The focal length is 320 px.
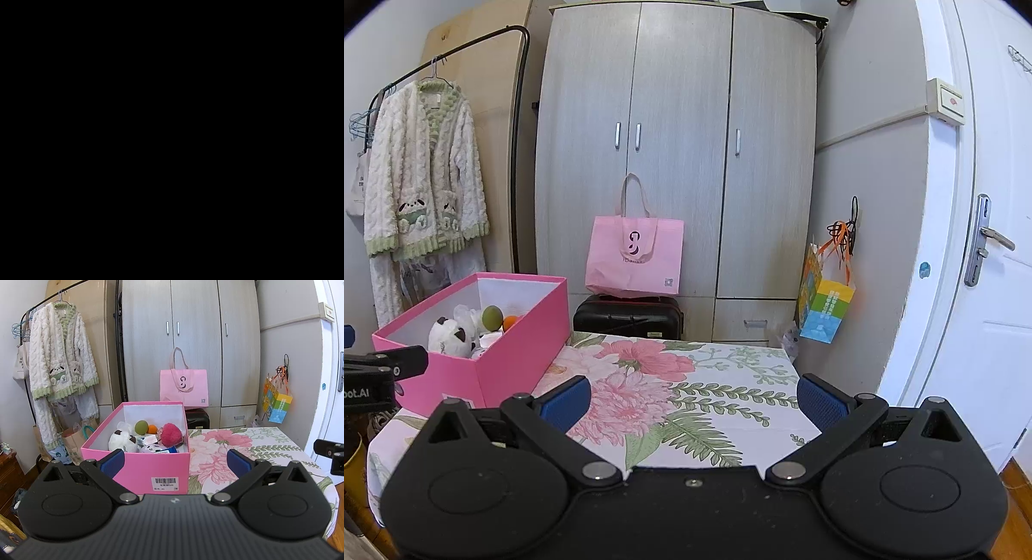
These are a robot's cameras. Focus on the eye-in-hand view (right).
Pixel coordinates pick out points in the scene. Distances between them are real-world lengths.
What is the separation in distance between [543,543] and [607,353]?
0.49 m

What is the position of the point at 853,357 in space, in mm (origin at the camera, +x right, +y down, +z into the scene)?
(445, 141, 795)

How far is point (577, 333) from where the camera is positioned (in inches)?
22.14

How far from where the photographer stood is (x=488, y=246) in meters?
1.18

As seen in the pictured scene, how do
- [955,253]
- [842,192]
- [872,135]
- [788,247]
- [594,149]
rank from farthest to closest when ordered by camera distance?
[788,247]
[594,149]
[842,192]
[872,135]
[955,253]

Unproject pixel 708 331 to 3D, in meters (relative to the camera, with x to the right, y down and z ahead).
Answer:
(0.063, 0.106, 1.286)

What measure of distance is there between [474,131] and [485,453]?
54.24 inches

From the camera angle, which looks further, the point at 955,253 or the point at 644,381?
the point at 955,253

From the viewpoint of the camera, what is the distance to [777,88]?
960 mm

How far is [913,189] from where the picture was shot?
54.4 cm

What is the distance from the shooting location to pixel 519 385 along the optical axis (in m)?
0.35

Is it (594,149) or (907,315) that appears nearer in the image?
(907,315)

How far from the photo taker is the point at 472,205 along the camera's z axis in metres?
0.97

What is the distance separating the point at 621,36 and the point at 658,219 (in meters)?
0.73

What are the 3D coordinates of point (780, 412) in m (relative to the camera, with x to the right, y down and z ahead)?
(0.118, 0.143, 0.400)

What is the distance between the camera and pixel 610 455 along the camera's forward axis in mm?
310

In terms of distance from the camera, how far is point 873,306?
71.3 cm

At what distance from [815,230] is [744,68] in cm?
68.1

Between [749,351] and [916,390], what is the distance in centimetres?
49.5

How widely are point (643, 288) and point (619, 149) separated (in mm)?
498

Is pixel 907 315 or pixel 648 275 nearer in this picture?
pixel 907 315

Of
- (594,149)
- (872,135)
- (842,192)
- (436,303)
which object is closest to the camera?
(436,303)

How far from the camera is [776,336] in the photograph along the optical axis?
1.30 m
